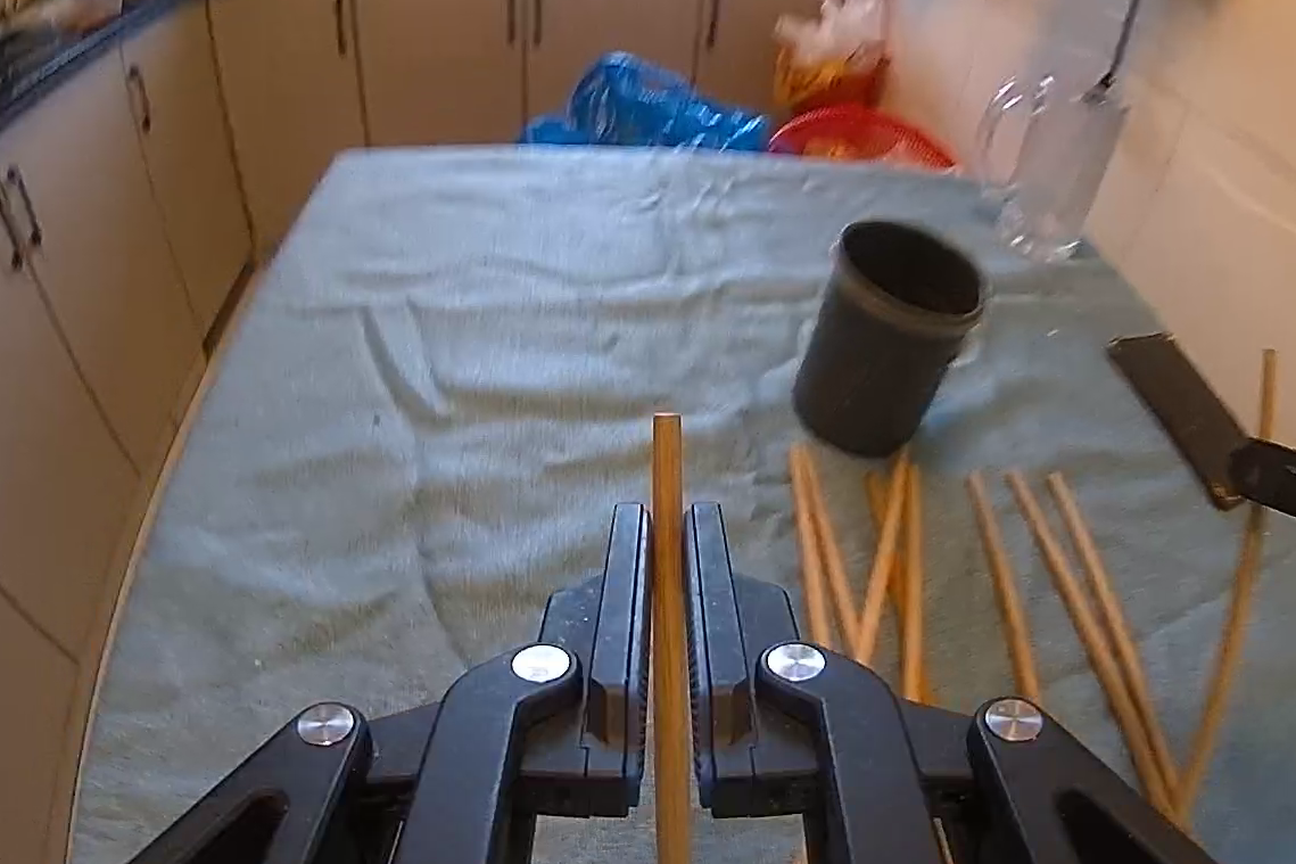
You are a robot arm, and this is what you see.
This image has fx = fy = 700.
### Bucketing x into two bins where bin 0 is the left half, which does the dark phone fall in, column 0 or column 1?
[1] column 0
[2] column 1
2

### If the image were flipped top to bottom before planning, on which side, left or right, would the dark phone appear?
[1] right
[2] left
1

